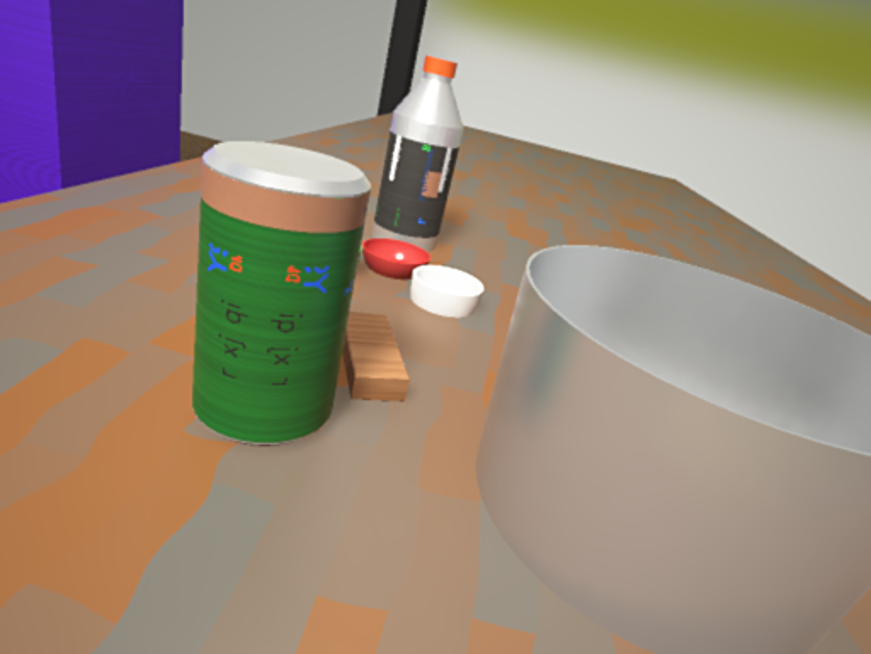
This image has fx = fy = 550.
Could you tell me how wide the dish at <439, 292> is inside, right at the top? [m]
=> 0.053
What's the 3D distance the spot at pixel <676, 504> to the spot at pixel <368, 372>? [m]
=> 0.168
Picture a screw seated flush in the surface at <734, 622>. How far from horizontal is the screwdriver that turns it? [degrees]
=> 3
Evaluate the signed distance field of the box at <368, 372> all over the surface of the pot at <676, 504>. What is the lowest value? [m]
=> 0.046
